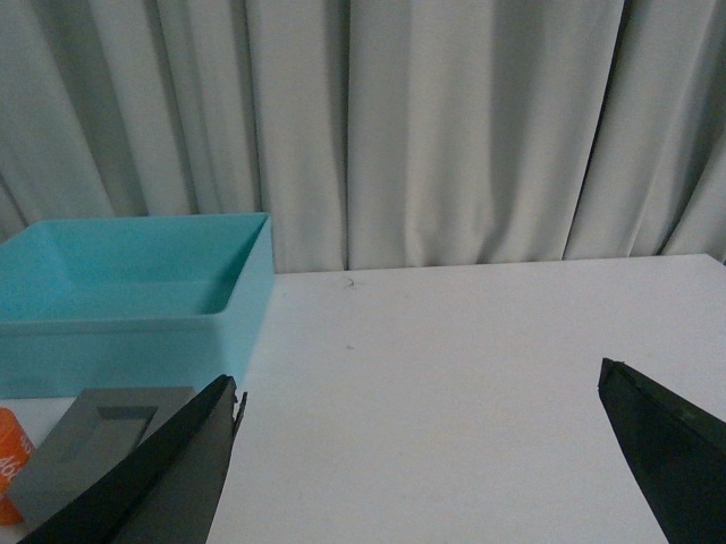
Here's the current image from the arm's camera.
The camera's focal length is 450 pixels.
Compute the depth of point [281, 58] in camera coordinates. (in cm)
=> around 48.9 cm
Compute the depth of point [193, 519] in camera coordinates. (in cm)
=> around 8.0 cm
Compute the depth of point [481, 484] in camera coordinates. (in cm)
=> around 36.4 cm
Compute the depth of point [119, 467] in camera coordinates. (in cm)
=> around 7.1 cm
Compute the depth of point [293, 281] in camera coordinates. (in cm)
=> around 63.9 cm
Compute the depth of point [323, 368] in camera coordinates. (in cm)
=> around 48.7 cm
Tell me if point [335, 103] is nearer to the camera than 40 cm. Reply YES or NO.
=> NO
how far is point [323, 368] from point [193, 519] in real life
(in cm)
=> around 41.1 cm
